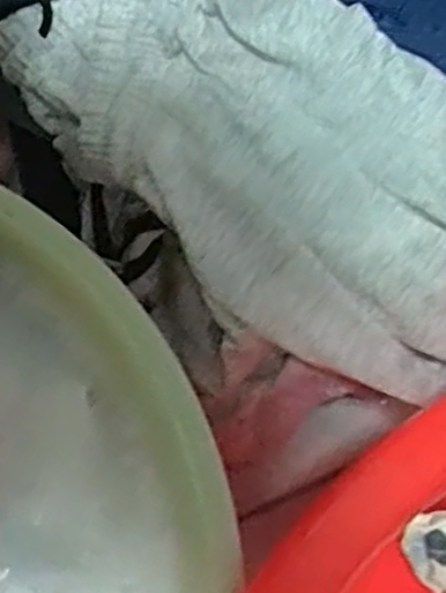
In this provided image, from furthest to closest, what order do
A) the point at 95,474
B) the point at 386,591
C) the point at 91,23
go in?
the point at 386,591 → the point at 91,23 → the point at 95,474

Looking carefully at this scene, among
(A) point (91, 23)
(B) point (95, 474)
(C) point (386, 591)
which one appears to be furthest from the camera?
(C) point (386, 591)

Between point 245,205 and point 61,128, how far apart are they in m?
0.120

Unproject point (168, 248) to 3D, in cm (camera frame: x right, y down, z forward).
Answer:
(-2.9, -2.5, 44.5)

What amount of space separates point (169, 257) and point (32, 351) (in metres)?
0.098

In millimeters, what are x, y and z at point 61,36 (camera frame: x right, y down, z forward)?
(-84, -136, 428)

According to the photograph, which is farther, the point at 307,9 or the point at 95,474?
the point at 307,9

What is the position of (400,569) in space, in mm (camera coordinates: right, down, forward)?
(94, 144, 490)

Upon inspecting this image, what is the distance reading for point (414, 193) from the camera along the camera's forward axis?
0.410m

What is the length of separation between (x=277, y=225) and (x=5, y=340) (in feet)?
0.442

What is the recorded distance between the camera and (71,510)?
37.5 cm

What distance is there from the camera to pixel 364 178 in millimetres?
411

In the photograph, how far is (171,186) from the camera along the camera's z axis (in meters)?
0.387

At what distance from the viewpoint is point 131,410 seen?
0.380 metres

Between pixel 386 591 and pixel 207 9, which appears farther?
pixel 386 591

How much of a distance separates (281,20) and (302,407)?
0.657 ft

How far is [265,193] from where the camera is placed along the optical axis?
395 millimetres

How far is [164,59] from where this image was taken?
40.7cm

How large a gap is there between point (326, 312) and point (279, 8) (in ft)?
0.501

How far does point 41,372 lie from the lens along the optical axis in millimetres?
381

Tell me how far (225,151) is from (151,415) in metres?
0.126

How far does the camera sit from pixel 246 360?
418 mm

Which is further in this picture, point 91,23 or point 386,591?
point 386,591
